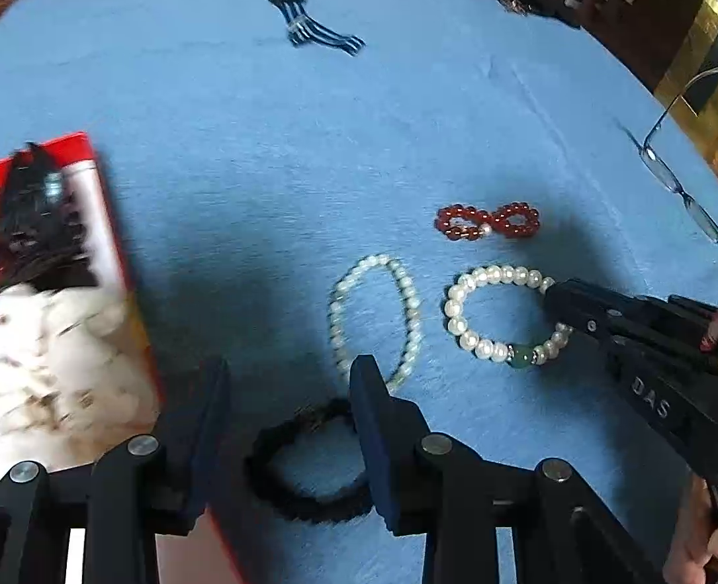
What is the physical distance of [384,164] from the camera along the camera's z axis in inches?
9.52

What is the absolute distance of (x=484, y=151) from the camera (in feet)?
0.88

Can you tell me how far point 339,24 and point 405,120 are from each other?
153 mm

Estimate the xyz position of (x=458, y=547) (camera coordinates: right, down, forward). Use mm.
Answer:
(18, 41, 56)

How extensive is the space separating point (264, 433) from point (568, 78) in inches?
18.20

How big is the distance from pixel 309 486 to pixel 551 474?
0.11 metres

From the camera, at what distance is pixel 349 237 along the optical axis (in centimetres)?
21.1

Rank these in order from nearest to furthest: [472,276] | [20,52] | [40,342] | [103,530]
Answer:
1. [103,530]
2. [40,342]
3. [472,276]
4. [20,52]

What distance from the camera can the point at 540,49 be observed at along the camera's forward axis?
400 millimetres

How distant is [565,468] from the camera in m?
0.07

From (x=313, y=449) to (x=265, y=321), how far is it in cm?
6.1

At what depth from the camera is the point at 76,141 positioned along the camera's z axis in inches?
6.83

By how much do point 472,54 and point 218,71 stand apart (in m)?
0.25

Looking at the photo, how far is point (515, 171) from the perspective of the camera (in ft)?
0.87

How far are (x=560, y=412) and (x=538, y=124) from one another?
23.9cm

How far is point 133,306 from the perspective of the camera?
15.2 cm

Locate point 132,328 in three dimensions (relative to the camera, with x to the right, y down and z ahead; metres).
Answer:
(-0.081, 0.014, 0.130)

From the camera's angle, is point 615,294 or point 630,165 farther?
point 630,165

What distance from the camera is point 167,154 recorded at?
0.705 ft

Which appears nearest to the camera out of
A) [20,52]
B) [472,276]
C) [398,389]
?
[398,389]

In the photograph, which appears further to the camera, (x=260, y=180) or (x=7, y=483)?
(x=260, y=180)

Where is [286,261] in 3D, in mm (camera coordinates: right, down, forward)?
(-36, -15, 197)
